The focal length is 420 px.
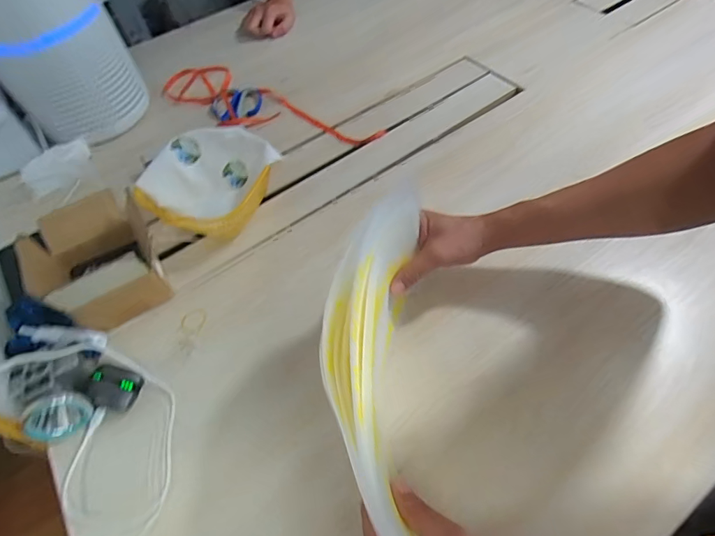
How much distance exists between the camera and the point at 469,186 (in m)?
0.619

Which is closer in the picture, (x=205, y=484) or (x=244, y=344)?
(x=205, y=484)

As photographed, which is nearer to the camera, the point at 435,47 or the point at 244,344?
the point at 244,344

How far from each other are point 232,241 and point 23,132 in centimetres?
42.2

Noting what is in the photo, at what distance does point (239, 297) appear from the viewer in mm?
545

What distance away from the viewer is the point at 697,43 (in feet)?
2.445

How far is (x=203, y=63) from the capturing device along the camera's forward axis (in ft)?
3.131

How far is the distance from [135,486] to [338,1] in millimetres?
1000

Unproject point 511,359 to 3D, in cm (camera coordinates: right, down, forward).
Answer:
(17.1, 10.2, 46.7)

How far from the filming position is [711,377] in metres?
0.443

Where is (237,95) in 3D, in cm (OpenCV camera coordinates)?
(-22.0, -31.6, 77.3)

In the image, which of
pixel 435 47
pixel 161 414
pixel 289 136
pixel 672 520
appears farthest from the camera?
pixel 435 47

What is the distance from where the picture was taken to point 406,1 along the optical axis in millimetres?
926

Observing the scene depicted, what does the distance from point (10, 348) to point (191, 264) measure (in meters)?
0.222

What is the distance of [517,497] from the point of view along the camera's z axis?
1.284 feet

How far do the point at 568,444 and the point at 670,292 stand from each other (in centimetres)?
23.4

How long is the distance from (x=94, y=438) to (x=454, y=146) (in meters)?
0.611

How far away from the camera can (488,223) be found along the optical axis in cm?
45.3

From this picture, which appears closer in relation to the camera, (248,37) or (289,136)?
(289,136)

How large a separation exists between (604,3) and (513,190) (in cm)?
54.2

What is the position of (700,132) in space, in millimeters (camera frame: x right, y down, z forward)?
(318, -125, 390)

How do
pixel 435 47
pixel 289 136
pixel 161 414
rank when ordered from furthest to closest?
pixel 435 47 > pixel 289 136 > pixel 161 414

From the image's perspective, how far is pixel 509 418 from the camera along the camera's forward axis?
0.433m
